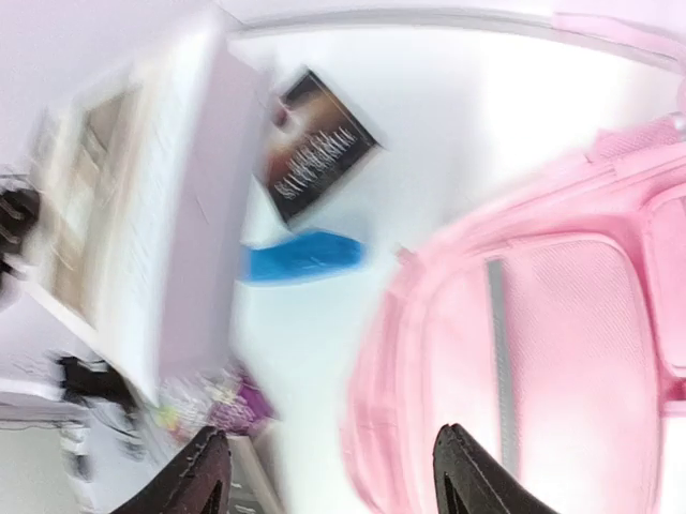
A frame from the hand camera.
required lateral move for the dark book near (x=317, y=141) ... left
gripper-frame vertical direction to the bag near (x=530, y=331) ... down
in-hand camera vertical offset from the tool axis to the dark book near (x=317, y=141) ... up by 1.9 centimeters
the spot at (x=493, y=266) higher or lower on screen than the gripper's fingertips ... higher
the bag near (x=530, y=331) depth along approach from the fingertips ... 8.3 centimeters
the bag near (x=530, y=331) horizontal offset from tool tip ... right by 10.5 centimeters
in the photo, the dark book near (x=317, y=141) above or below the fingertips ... above
